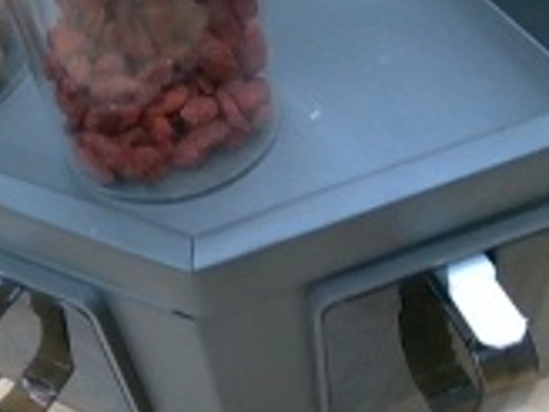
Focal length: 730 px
Of the two, the spot at (x=460, y=339) and the spot at (x=155, y=68), which one is farther back? -> the spot at (x=460, y=339)
Estimate the true distance between the spot at (x=460, y=339) and the spot at (x=329, y=135). In millimetres, please. -> 63 mm
The spot at (x=122, y=293) closer than the spot at (x=329, y=135)? -> yep
Q: distance between the spot at (x=239, y=206) and the spot at (x=222, y=18) in millimetres? -> 52 mm
Judging from the image, how far is the spot at (x=122, y=293) from the spot at (x=540, y=175) in millimetres? -> 104 mm
Give the depth of the spot at (x=222, y=18) relative to the camera. In millimetres, please. -> 158 mm
